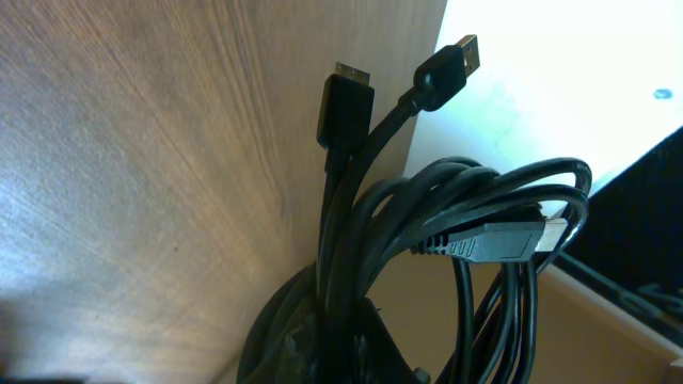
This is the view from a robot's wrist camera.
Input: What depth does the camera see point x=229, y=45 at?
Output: 28.4 centimetres
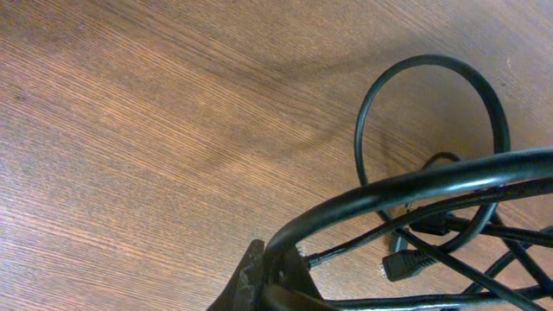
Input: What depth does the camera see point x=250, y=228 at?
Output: 25.9 centimetres
